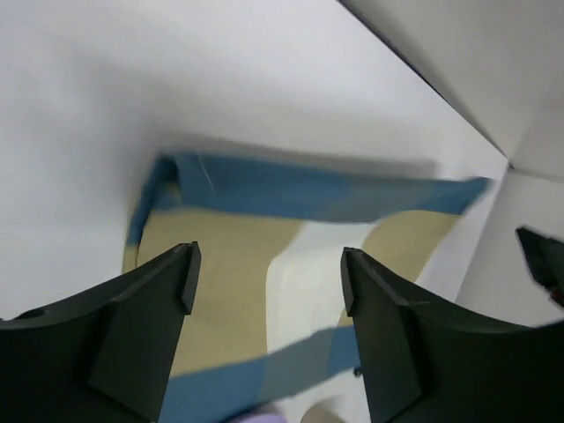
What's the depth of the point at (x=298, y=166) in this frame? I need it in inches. about 15.0 inches
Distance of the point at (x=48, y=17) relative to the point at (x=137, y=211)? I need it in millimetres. about 143 millimetres
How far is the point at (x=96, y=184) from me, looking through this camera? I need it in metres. about 0.262 metres
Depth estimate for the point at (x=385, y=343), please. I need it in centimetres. about 9.4 centimetres
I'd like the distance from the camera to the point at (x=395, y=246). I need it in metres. about 0.547 metres
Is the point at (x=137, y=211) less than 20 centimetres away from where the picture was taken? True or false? false
